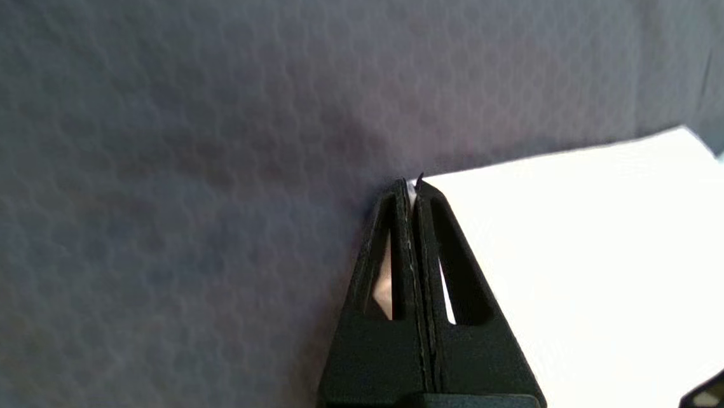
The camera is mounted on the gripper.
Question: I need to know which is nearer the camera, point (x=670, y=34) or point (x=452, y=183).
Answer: point (x=452, y=183)

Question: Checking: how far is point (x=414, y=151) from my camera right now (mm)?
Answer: 146

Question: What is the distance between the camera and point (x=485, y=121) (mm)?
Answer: 159

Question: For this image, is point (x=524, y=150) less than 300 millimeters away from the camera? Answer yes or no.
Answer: Yes

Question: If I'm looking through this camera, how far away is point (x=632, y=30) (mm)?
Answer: 185

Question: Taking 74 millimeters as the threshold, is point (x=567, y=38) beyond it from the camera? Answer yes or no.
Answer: Yes

